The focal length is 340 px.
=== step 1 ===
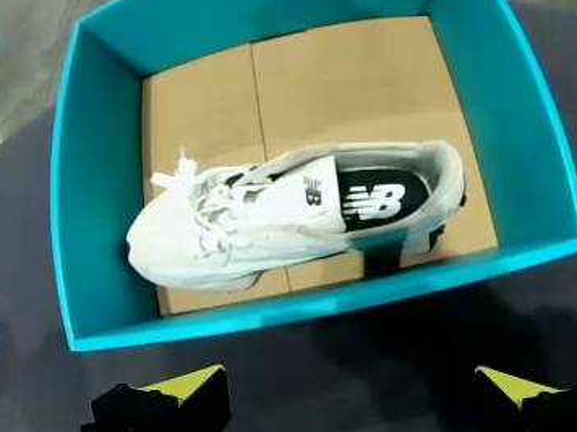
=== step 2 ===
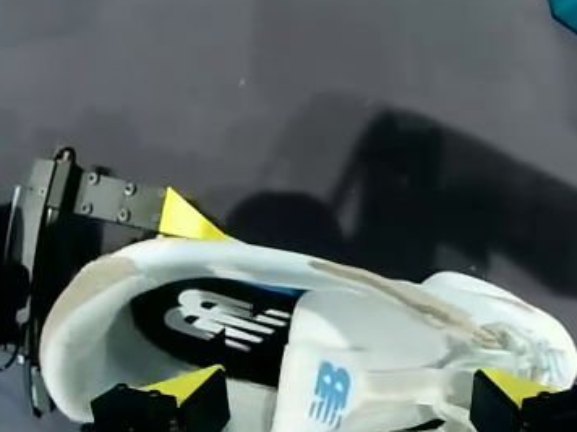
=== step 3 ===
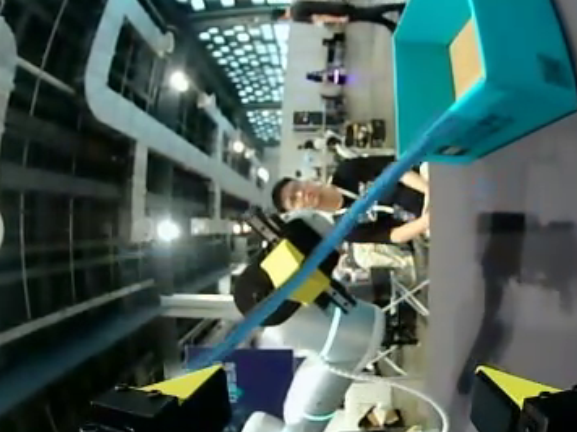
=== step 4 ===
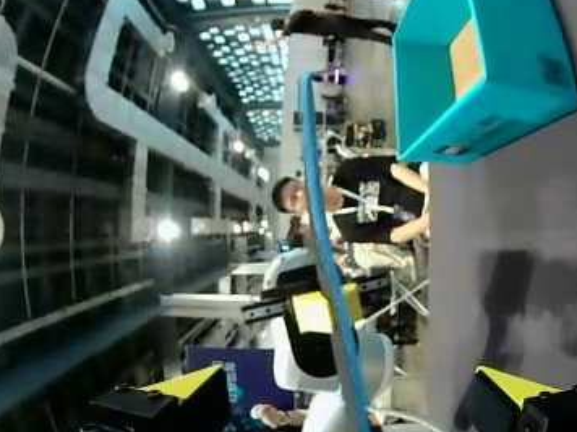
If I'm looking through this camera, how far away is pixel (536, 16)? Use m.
0.29
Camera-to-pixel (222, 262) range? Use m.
7.12
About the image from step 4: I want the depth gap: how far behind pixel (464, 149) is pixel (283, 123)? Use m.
6.59
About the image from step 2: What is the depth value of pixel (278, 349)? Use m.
0.16
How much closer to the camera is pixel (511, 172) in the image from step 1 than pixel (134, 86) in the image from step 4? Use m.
5.55
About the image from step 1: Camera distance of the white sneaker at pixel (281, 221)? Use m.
0.23
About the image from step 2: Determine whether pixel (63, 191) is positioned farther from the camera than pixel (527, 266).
no
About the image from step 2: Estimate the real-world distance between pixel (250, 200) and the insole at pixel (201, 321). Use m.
0.08
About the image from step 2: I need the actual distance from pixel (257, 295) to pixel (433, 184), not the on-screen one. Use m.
0.14
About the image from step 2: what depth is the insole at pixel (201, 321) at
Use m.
0.15
